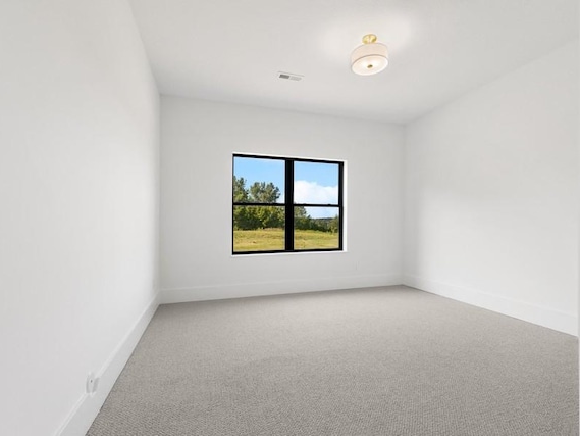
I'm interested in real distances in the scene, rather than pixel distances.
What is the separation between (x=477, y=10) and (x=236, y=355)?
3.35 meters

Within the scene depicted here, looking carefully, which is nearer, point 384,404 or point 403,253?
point 384,404

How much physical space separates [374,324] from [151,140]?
3115 millimetres

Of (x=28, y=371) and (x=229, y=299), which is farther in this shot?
(x=229, y=299)

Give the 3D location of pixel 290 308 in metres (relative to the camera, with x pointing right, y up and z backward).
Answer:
(0.01, -1.11, -3.83)

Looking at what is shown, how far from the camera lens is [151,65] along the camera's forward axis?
11.3 feet

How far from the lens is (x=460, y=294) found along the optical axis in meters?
4.10

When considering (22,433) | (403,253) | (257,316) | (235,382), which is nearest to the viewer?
(22,433)

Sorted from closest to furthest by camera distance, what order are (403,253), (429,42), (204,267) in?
(429,42), (204,267), (403,253)

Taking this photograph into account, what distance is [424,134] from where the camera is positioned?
15.8 ft

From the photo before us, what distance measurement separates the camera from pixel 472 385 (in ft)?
6.42

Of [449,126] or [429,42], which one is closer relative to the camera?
[429,42]

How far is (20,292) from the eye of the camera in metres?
1.09

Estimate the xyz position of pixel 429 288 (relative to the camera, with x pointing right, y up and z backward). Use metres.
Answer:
(2.12, -1.06, -4.64)

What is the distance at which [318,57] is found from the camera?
10.5 ft

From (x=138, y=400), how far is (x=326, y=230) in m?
3.65

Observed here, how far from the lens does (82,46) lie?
5.22 ft

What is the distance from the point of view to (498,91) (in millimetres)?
3558

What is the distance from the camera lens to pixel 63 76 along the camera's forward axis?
139cm

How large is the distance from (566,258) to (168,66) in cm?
450

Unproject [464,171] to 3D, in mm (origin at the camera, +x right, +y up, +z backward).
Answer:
(2336, 628, -4074)

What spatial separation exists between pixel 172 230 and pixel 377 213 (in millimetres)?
3156

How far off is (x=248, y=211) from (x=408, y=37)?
3.00 metres
